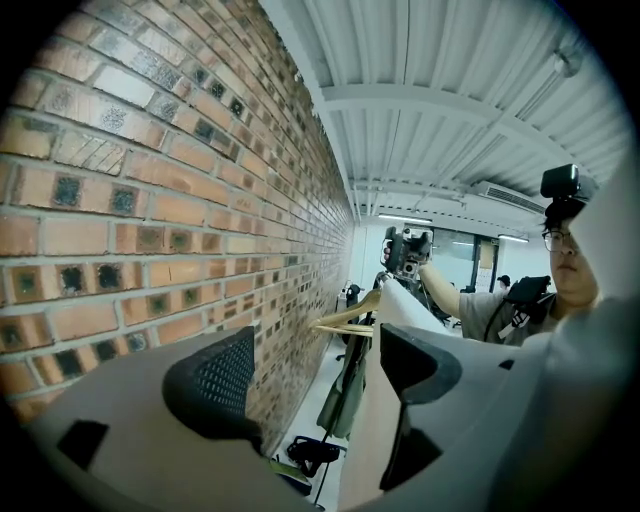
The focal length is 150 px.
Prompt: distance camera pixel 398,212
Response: around 3.60 m

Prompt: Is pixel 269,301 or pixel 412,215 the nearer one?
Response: pixel 269,301

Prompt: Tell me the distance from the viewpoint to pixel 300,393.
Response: around 1.16 m

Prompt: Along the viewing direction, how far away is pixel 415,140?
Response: around 1.26 m

